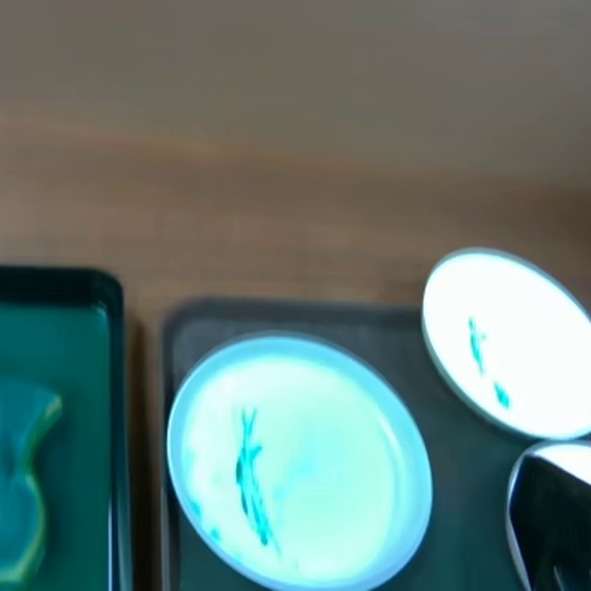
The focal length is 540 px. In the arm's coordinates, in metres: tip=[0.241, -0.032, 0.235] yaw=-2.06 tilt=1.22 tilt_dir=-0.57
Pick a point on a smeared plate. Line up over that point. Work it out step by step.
Smeared plate: pixel (299, 457)
Spot straight below the gripper: below the picture
Offset right in the picture ≈ 0.094 m
Offset up in the picture ≈ 0.136 m
Picture right, in the arm's axes = (cos(yaw), sin(yaw)) = (cos(-2.06), sin(-2.06)) = (-0.470, -0.883)
Picture up, in the arm's axes = (-sin(yaw), cos(yaw)) = (0.883, -0.470)
Move = offset right × picture right + offset up × picture up = 0.094 × (-0.470, -0.883) + 0.136 × (0.883, -0.470) = (0.076, -0.147) m
Goal = tip + move = (0.241, -0.032) + (0.076, -0.147) = (0.317, -0.179) m
Distance to move = √(0.076² + (-0.147)²) = 0.165 m
Lined up to begin with (within 0.02 m)? 0.165 ≥ 0.02, so no
